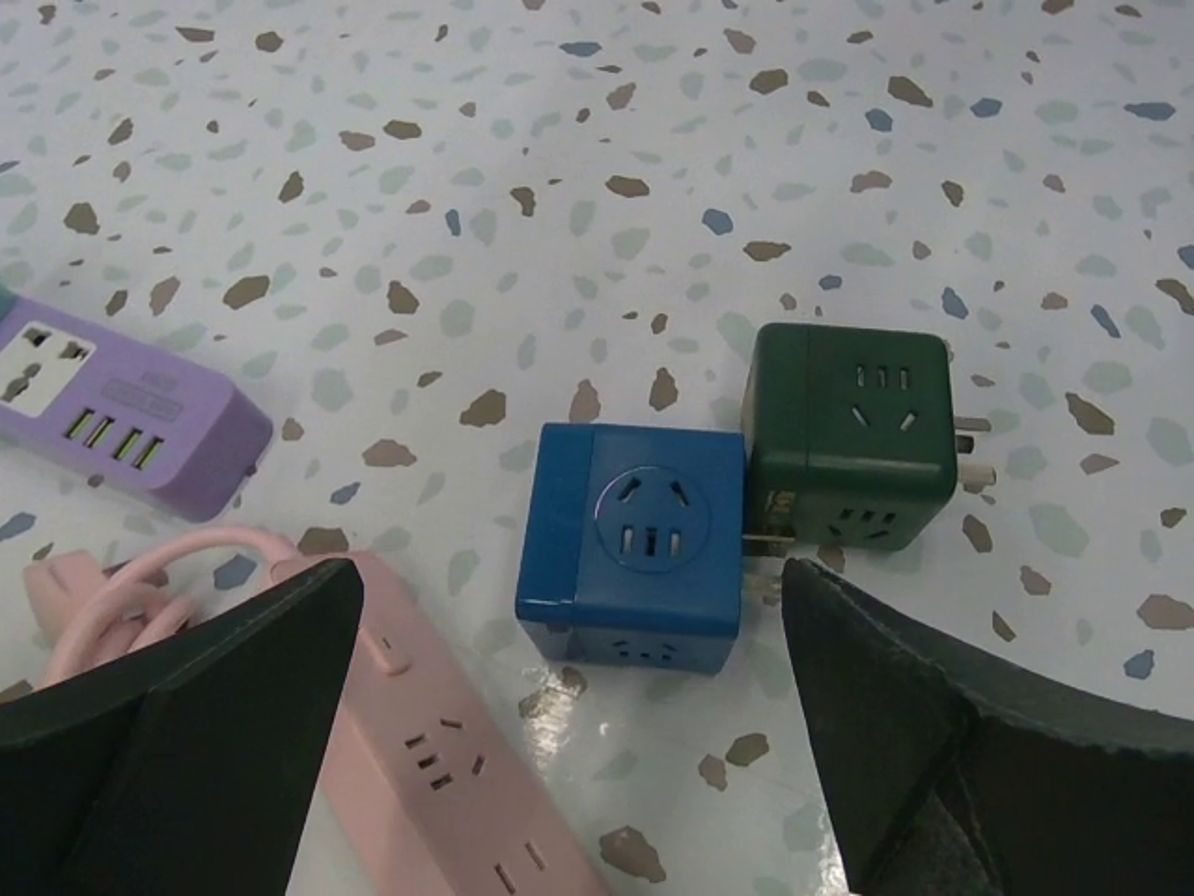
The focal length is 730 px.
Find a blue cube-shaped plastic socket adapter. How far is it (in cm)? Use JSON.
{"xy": [631, 549], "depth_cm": 19.4}
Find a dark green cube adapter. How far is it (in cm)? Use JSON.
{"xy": [851, 430], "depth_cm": 20.7}
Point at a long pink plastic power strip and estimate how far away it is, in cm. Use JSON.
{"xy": [441, 811], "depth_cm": 18.3}
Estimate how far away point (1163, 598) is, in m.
0.237
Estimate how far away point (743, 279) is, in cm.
30.5
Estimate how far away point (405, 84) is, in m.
0.372
